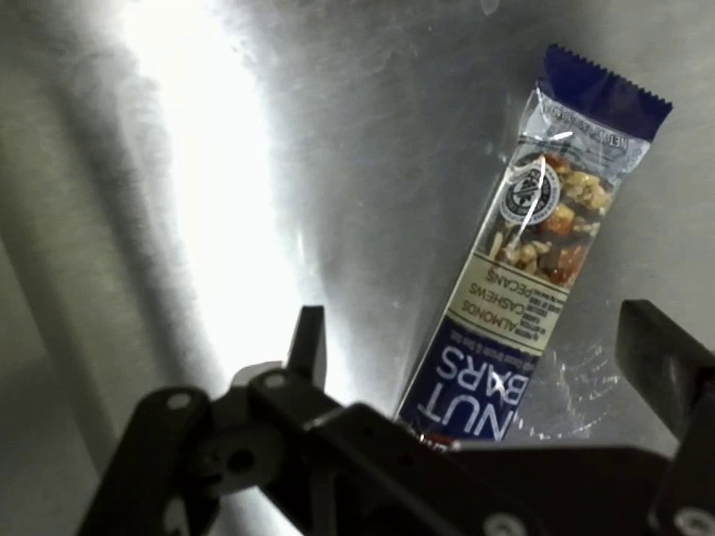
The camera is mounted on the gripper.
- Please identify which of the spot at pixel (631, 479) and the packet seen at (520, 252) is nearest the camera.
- the spot at pixel (631, 479)
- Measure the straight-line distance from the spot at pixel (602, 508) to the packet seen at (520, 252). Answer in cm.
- It comes to 10.0 cm.
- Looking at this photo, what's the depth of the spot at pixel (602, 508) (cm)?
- The camera is 8.1 cm from the spot at pixel (602, 508).
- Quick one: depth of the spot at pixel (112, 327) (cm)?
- 19.1 cm.
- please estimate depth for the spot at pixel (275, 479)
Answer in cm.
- Estimated at 10.9 cm.
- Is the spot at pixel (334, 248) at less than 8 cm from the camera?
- No.
